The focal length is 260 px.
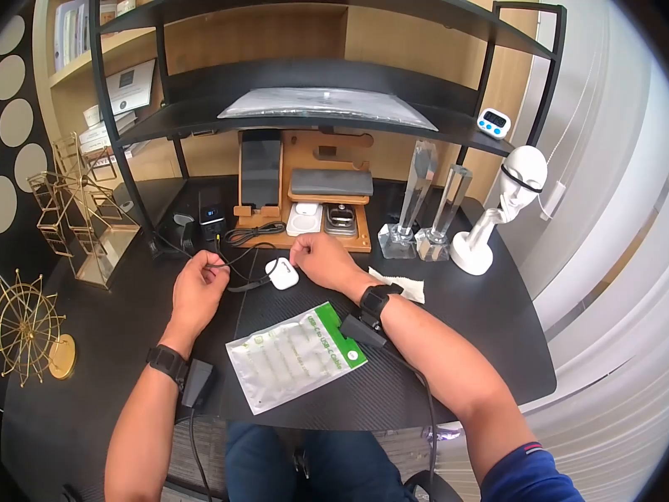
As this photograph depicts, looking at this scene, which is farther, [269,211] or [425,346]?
[269,211]

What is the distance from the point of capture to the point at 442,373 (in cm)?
28.1

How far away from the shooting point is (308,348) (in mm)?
347

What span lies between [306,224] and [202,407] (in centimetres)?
36.6

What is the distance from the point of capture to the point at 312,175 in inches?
18.97

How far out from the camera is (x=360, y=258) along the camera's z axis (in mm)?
492

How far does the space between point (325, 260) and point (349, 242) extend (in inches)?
4.97

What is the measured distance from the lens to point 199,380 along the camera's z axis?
0.264m

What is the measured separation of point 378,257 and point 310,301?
0.166 metres

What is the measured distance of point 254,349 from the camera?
327 mm

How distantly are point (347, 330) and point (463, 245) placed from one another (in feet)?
1.024

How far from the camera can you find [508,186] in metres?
0.358

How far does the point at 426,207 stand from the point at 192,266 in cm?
49.6

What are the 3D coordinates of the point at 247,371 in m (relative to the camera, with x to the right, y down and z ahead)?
(-0.115, 0.161, 0.303)

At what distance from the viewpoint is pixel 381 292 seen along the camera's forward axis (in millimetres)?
337

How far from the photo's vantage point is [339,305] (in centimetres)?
40.2

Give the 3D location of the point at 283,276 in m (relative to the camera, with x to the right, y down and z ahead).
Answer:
(-0.084, 0.042, 0.415)

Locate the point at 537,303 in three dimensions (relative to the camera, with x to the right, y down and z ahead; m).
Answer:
(0.452, 0.106, 0.428)

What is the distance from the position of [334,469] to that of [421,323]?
1.234ft

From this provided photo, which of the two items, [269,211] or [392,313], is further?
[269,211]
